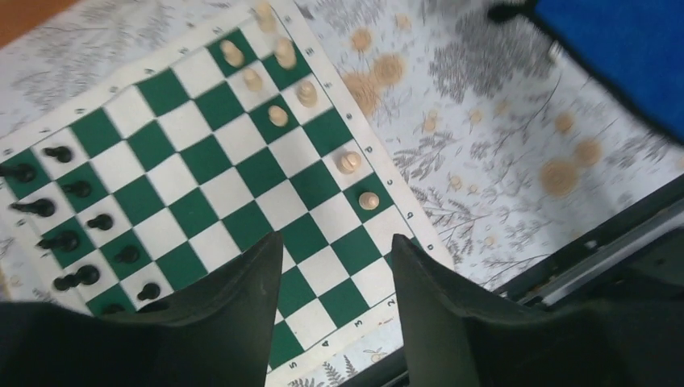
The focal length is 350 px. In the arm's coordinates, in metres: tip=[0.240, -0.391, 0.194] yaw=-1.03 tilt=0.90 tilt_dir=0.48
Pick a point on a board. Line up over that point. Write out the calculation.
Board: pixel (205, 177)
Going straight down, the gripper lands at: (325, 221)
Offset right in the picture ≈ -0.113 m
Offset up in the picture ≈ 0.041 m
Picture right, in the arm's axes = (cos(yaw), sin(yaw)) = (cos(-1.03), sin(-1.03)) = (0.515, -0.857)
Picture up, in the arm's axes = (-sin(yaw), cos(yaw)) = (0.857, 0.515)
Move = offset right * picture right + offset up * picture up = -0.113 * (0.515, -0.857) + 0.041 * (0.857, 0.515) = (-0.023, 0.118) m
Goal = tip + move = (0.240, -0.391) + (-0.023, 0.118) = (0.217, -0.273) m
Distance to move = sqrt((-0.023)^2 + 0.118^2) = 0.120 m
Lined up to begin with (within 0.02 m)? 0.120 >= 0.02, so no
